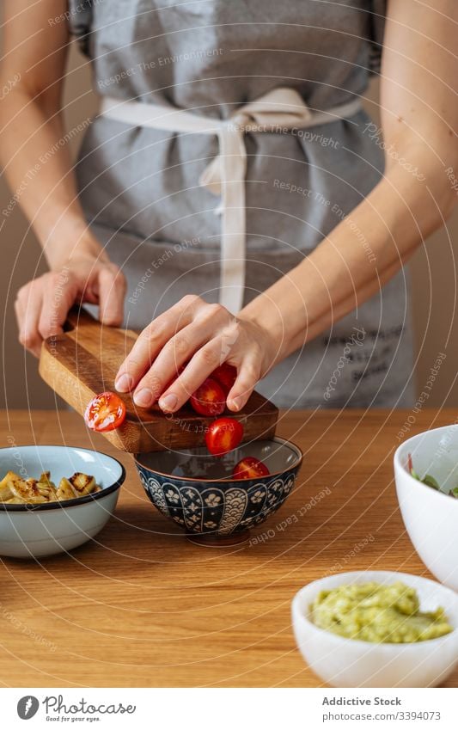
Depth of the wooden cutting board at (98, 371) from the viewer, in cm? 108.0 centimeters
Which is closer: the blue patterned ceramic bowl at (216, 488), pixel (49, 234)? the blue patterned ceramic bowl at (216, 488)
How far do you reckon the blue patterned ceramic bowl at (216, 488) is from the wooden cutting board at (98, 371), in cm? 18.7 centimeters
